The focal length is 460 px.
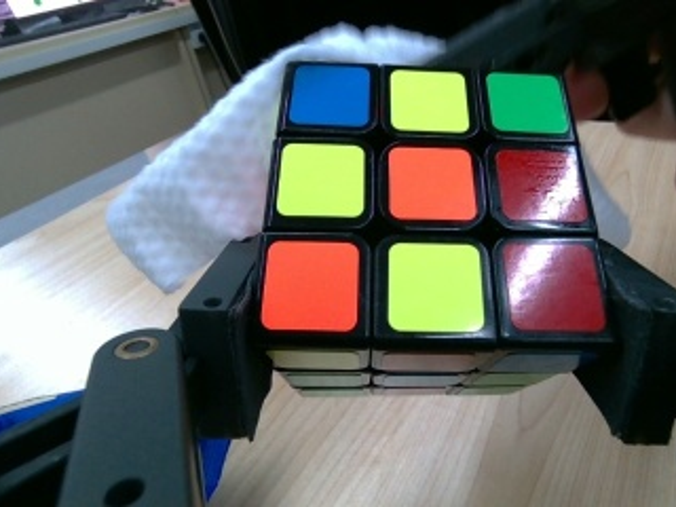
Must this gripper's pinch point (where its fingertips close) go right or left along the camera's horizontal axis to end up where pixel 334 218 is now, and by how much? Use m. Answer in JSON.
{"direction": "left", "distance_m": 0.017}

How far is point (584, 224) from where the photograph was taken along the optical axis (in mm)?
79

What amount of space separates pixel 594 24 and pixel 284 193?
0.10 metres

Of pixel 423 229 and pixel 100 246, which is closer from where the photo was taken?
pixel 423 229

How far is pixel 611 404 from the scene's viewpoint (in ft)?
0.24

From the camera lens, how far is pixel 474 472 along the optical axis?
177mm

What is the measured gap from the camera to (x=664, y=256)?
0.833 feet

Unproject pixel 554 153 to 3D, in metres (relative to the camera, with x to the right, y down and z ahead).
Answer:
(0.041, -0.019, 0.084)

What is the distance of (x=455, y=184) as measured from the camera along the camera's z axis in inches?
3.24

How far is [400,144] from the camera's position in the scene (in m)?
0.09

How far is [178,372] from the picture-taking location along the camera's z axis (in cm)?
6.6

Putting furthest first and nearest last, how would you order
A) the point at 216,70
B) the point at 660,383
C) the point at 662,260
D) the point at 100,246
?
the point at 216,70, the point at 100,246, the point at 662,260, the point at 660,383

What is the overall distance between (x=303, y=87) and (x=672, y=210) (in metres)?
0.30

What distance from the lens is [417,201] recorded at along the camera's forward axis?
0.267 ft

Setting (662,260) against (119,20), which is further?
(119,20)

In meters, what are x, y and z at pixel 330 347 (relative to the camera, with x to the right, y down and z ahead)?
(-0.001, 0.015, 0.075)

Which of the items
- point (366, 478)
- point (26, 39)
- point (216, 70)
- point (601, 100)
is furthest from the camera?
point (216, 70)

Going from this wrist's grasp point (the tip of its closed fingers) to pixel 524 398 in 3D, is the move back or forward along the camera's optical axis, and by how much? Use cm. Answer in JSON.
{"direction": "forward", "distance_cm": 8.7}

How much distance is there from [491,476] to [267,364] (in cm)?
13.3

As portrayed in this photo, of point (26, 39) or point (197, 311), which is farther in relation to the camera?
point (26, 39)

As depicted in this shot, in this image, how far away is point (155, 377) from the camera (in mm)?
65

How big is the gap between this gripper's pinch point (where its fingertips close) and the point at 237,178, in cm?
5.0

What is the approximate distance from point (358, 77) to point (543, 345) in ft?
0.20

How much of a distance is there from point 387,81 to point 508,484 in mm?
156

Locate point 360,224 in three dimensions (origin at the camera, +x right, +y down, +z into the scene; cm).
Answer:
(0.4, -0.5, 8.0)

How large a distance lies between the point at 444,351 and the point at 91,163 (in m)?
1.73

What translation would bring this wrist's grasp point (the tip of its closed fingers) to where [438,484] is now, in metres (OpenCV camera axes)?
(0.022, 0.088, 0.065)
